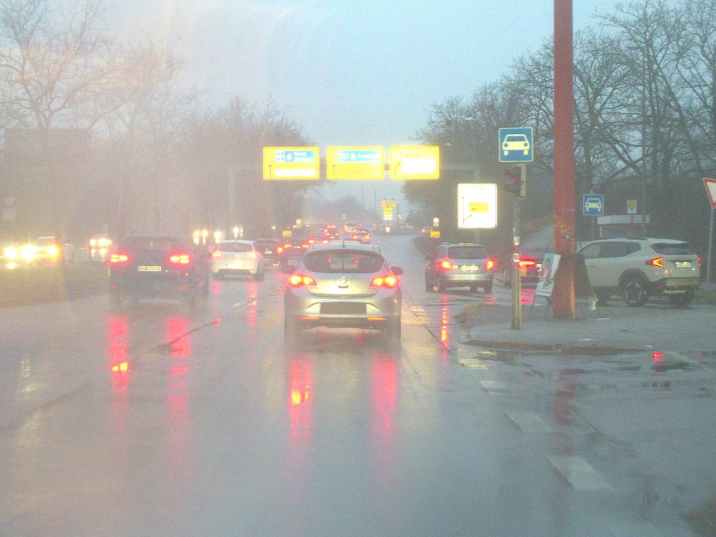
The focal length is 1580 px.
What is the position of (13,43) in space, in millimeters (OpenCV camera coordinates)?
(-12863, -8324, 58798)

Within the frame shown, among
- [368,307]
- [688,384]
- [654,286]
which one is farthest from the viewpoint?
[688,384]

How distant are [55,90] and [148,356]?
29217mm

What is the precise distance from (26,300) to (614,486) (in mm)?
24834

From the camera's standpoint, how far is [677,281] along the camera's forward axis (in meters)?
36.2

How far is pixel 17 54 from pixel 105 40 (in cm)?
361

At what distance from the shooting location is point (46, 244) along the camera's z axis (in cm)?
7735

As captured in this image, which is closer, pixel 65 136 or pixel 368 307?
pixel 368 307

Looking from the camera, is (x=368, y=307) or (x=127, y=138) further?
(x=127, y=138)

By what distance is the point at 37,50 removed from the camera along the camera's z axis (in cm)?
5902

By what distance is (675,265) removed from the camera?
36027 millimetres

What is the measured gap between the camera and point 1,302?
32.3 m

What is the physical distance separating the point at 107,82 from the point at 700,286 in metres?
29.8

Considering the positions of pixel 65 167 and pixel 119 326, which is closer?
pixel 119 326

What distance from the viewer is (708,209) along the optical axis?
39759mm

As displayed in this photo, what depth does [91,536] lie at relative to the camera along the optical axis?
8.16 metres

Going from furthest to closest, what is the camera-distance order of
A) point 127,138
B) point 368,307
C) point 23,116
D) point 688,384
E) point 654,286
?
1. point 127,138
2. point 23,116
3. point 688,384
4. point 654,286
5. point 368,307

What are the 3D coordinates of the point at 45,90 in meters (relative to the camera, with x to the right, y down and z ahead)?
(-11.79, -6.65, 59.35)

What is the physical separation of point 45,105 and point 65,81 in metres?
1.23

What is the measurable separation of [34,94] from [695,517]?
5288 cm

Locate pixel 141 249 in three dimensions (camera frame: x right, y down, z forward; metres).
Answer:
(-4.43, -0.38, 32.31)

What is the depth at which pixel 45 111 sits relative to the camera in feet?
186

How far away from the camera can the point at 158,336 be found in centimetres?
3247
